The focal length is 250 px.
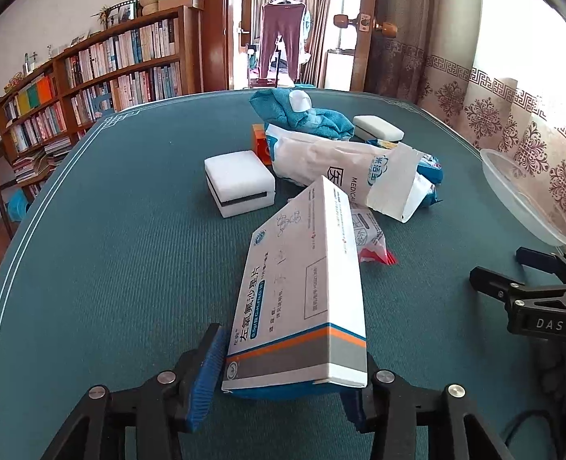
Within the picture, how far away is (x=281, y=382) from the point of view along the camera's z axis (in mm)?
72

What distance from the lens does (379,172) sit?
5.80 inches

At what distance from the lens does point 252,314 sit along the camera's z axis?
0.11 meters

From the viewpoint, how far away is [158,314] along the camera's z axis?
0.13m

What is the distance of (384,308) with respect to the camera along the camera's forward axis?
14.0 cm

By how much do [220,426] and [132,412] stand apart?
53mm

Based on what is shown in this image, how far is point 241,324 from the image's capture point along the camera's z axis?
11.2 cm

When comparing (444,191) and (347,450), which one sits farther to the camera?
(444,191)

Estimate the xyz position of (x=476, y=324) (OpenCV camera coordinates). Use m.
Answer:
(0.141, 0.062, 0.131)

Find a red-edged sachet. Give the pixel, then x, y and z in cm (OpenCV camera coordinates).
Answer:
(373, 242), at (5.8, 0.7, 15.3)

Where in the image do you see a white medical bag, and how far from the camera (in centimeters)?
[340,168], 16.3 centimeters

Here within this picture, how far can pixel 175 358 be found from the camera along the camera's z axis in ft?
0.36

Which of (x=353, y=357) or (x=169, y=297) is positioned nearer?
(x=353, y=357)

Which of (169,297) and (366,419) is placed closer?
(366,419)

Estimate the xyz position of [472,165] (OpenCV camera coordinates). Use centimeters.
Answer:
(32.7, -12.5, 33.3)

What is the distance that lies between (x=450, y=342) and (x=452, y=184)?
8.81 inches

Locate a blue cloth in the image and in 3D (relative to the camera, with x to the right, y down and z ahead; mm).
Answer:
[300,117], at (15, -98, 202)

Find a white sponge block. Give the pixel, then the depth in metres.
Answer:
(240, 181), 0.177 metres

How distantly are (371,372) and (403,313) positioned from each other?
0.251 ft

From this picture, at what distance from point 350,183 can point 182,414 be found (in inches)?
6.12

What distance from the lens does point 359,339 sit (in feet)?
0.24

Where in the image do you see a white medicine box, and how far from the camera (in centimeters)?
(304, 286), 9.1 centimeters
